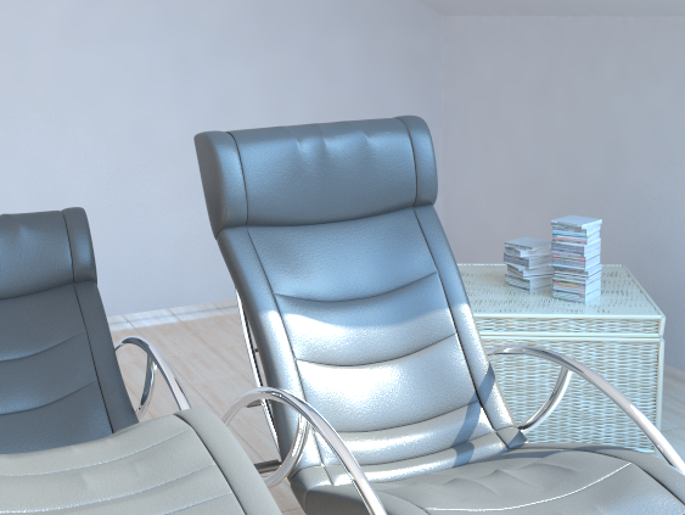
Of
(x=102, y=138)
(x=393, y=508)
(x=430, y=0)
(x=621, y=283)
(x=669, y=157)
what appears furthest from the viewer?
(x=430, y=0)

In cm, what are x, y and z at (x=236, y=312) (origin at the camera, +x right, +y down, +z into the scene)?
(-56, 29, 573)

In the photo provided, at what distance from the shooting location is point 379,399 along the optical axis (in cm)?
307

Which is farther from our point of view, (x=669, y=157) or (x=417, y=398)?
(x=669, y=157)

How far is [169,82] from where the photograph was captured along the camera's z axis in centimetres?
542

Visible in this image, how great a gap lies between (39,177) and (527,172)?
2434mm

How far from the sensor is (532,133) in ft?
17.8

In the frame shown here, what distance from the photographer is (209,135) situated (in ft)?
10.3

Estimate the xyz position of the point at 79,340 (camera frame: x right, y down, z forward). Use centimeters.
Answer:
(-82, 26, 332)

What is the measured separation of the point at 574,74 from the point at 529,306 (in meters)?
1.53

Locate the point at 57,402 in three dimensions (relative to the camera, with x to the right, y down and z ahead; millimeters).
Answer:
(-848, 432, 3174)

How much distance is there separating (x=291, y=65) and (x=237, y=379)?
6.02 ft

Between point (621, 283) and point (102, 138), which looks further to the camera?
point (102, 138)

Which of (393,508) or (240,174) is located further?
(240,174)

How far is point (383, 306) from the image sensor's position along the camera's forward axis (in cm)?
320

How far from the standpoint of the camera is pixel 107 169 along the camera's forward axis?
5.37 m

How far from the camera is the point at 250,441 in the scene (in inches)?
161

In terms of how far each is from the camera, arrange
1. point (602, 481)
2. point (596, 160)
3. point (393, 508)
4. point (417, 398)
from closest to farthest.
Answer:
point (393, 508) < point (602, 481) < point (417, 398) < point (596, 160)

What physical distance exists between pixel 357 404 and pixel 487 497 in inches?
24.3

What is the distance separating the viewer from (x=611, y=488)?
2.50 meters

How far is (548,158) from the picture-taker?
5.33 metres

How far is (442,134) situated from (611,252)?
1.51 meters

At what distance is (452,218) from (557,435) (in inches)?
93.4
